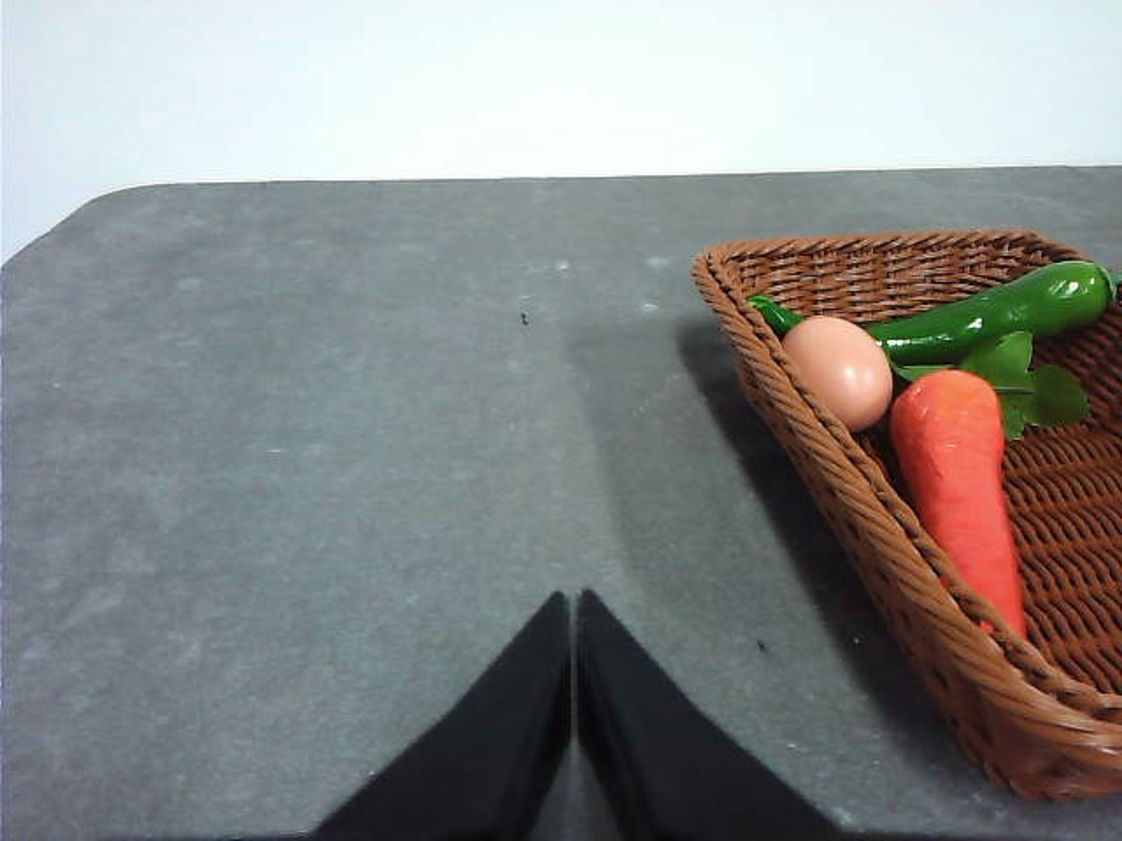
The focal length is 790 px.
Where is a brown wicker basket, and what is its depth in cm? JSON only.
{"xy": [842, 475], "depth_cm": 24.7}
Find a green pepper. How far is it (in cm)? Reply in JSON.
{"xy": [1000, 310], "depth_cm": 37.1}
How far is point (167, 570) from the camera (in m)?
0.30
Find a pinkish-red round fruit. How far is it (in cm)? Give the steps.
Location: (840, 368)
Opposite edges: (799, 324), (887, 409)
Span in pixels = √((887 - 799)² + (409 - 324)²) = 122 px
Real span ≈ 5.3 cm
Distance = focal length × real span / span in pixels = 790 × 5.3 / 122 = 34.3 cm
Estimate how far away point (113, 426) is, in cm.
37.7
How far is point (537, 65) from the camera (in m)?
0.66
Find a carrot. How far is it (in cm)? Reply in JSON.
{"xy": [959, 482], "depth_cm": 27.6}
